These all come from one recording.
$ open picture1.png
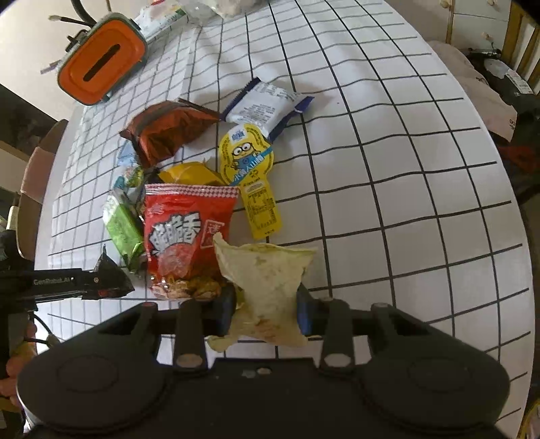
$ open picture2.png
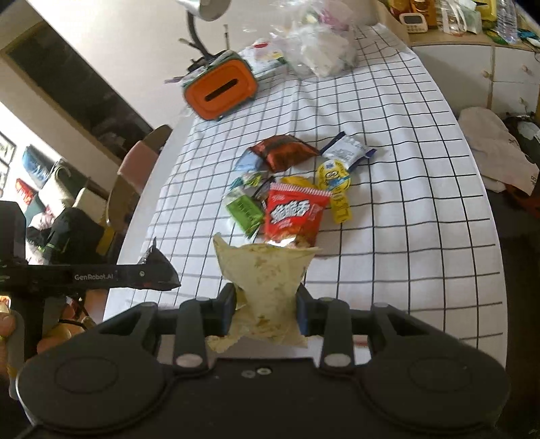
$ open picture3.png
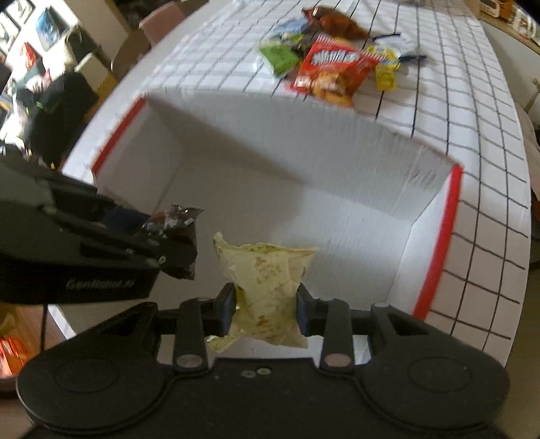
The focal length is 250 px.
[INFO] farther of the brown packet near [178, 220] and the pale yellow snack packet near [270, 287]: The brown packet
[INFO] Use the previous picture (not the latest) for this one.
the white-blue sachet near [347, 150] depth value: 39 centimetres
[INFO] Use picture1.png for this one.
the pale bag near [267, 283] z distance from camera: 13 centimetres
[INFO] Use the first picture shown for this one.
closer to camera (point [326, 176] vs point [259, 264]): Point [259, 264]
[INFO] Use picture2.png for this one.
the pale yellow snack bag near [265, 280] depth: 13 centimetres
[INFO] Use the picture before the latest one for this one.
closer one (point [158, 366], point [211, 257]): Point [158, 366]
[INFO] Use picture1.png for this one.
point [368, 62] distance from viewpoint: 22 centimetres
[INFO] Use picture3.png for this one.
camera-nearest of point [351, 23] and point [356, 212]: Point [356, 212]
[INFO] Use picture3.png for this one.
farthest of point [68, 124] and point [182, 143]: Point [68, 124]
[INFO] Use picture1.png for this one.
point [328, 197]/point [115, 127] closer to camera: Point [328, 197]
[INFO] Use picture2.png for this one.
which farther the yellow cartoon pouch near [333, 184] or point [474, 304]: The yellow cartoon pouch near [333, 184]
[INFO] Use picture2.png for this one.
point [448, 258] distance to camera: 26 centimetres
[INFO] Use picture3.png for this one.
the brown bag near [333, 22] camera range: 28 centimetres
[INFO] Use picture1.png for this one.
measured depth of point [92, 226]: 31 centimetres
